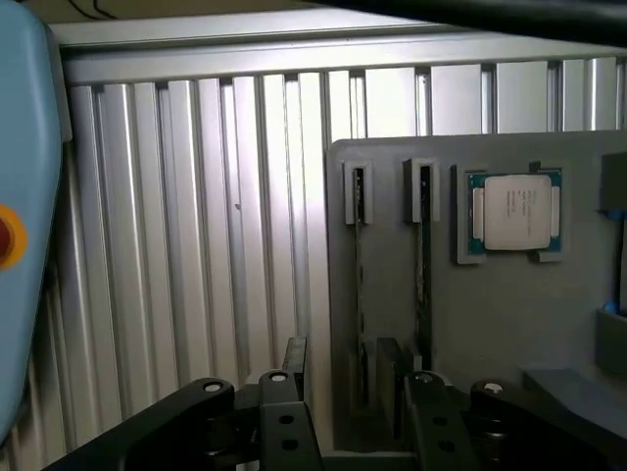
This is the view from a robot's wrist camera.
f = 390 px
[request] i need the depth for the spot at pixel <527, 99>
(in centimeters) Digits only.
[reply] 23.5
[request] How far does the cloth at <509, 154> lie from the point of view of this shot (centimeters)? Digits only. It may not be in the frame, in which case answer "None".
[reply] None
[request] Any tape in view?
[reply] nope
[request] What's the camera depth reading for the processor at <511, 211> (centimeters)? Digits only. It may not be in the frame, in which case answer "None".
[reply] 21.7
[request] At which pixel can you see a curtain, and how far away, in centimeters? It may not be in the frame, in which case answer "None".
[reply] None
[request] What depth would a depth sensor at the camera report for the grey holder at <490, 333> (centimeters)? Digits only. It may not be in the frame, in which case answer "None".
[reply] 23.6
[request] Estimate how far from the lens the spot at pixel <103, 59> is. (in centimeters) Digits only.
[reply] 24.3
